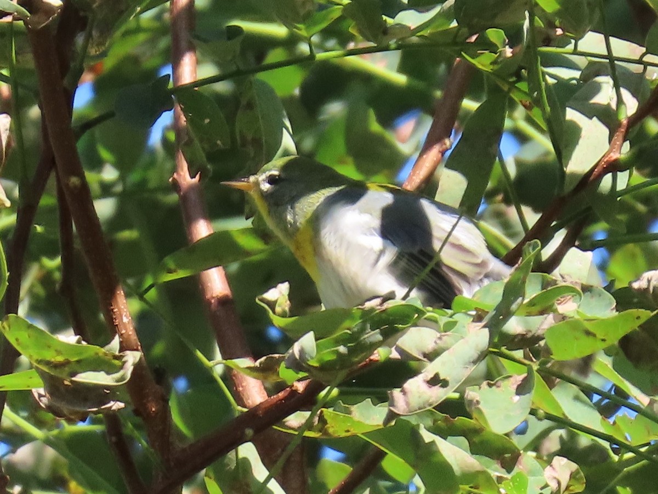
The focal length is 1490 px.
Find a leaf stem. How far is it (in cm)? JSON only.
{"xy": [319, 59], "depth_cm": 44.0}
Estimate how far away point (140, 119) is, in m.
0.422
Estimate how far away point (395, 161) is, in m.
0.554
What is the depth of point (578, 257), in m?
0.457
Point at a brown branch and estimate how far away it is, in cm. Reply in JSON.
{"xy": [93, 240], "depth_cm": 38.1}
